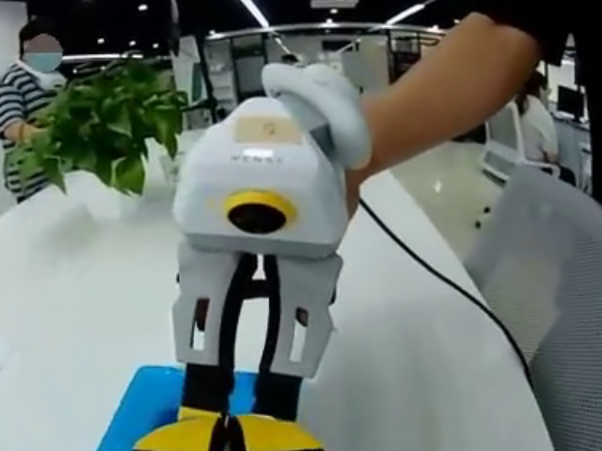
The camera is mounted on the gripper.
**Give me the range from the camera to pixel (429, 10).**
492.9 cm.

**How far is pixel (271, 325) to the container at (135, 424)?**
13.7 cm.

**Which is farther from the spot the photo was taken from, pixel (292, 407) or the container at (135, 424)?**
The container at (135, 424).

**How far are pixel (429, 10) and pixel (88, 165) from each other?**
650.5 cm.

**Pixel (61, 383) is how far from the camera?**
24.7 cm.

**Estimate the camera's range to pixel (271, 325).**
16.3 cm.

**What depth would a depth sensor at the camera report for pixel (32, 16)?**
242.6 cm.

**What is the depth value of pixel (455, 207)?**
262.2 cm.

